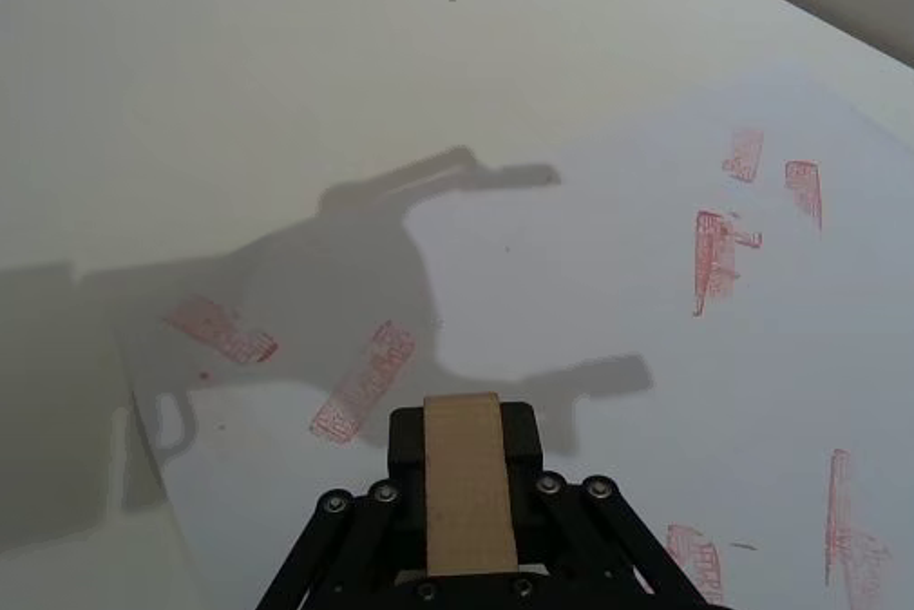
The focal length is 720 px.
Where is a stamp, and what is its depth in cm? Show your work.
Pixel: (386, 353)
Edges: (326, 438), (403, 330)
Span in the image = sqrt((403 - 326)^2 + (438 - 330)^2) = 133 px
True span: about 3.9 cm
Depth = focal length * true span / span in the image = 720 * 3.9 / 133 = 21.1 cm
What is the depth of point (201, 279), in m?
0.23
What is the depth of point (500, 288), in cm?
22.7
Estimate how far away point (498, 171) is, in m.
0.26
